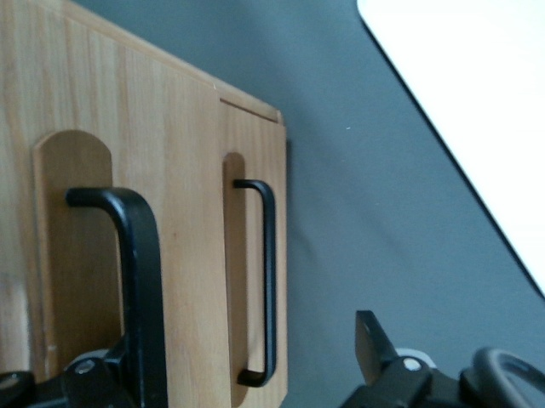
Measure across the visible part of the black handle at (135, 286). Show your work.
Physical size ≈ 7.3 cm
Endpoints: (103, 188), (165, 376)
Size in pixels = √((165 − 103)² + (376 − 188)²) = 198 px
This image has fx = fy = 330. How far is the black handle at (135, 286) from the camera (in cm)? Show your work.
Distance = focal length × physical size / size in pixels = 330 × 7.3 / 198 = 12.2 cm
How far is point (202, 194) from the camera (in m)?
0.22
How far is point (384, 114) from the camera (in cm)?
33.7
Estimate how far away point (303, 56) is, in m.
0.37
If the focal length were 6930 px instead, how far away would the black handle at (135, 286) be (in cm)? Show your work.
Distance = focal length × physical size / size in pixels = 6930 × 7.3 / 198 = 255.5 cm
